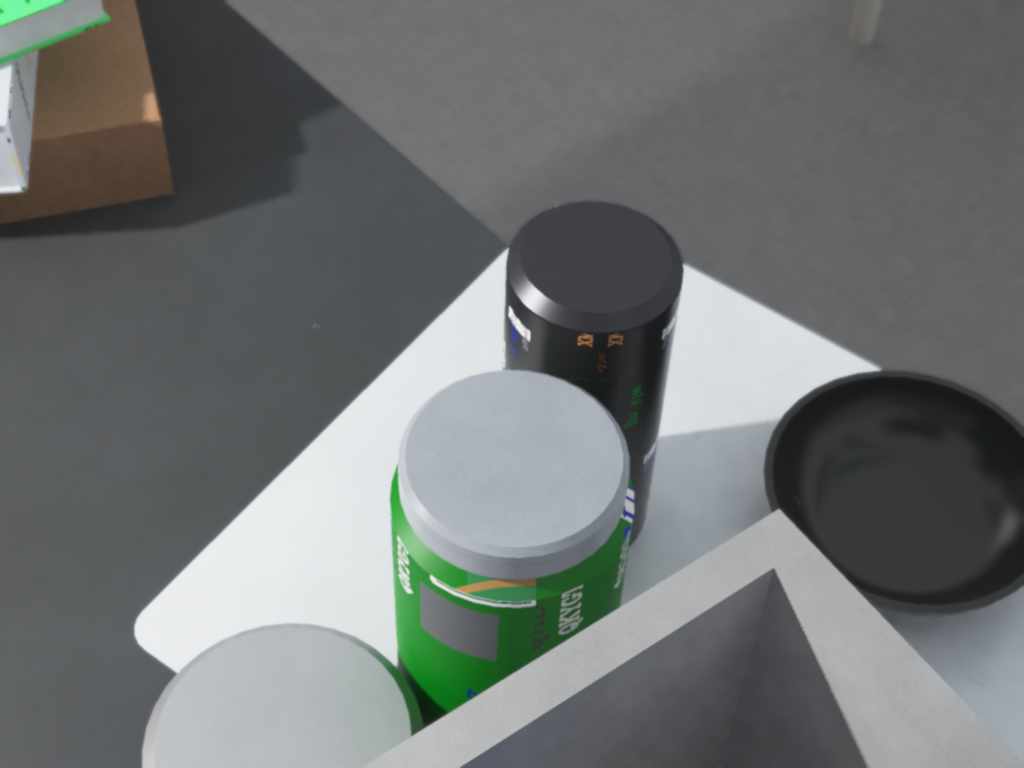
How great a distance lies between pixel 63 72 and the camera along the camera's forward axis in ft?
2.273

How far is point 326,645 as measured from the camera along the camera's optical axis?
21.33 inches

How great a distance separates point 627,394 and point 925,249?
56.90 inches

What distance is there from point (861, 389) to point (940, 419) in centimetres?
3.1

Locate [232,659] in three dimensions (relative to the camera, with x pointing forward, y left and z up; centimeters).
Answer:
(53.8, 8.7, -8.6)

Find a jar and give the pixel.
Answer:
[503, 530]

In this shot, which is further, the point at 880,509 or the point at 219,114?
the point at 219,114

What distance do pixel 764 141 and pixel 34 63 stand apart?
1406mm

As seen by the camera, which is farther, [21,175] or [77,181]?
[77,181]

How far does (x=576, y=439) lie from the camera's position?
1.602 ft

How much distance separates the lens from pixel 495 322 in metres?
0.672

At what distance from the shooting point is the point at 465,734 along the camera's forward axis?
1.413 ft

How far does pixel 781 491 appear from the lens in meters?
0.606

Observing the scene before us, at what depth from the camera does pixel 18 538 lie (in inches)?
23.85

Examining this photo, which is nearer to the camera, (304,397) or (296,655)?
(296,655)

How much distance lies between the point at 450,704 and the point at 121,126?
0.278 m

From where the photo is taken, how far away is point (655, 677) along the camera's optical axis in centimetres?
46.6

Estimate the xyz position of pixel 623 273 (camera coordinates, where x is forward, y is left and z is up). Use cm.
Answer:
(50.9, -3.3, 3.2)
